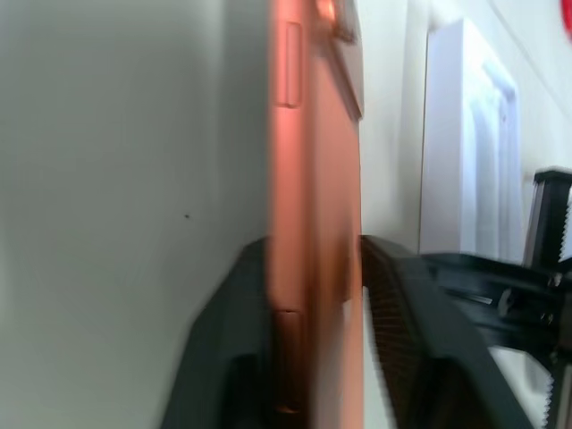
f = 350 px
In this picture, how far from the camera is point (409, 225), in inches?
8 in.
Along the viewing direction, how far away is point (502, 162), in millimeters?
265 mm.
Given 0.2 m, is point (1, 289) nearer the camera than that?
Yes.
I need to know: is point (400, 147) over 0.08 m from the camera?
Yes.
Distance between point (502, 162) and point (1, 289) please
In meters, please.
0.30 m.
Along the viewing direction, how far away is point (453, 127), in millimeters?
200 mm.
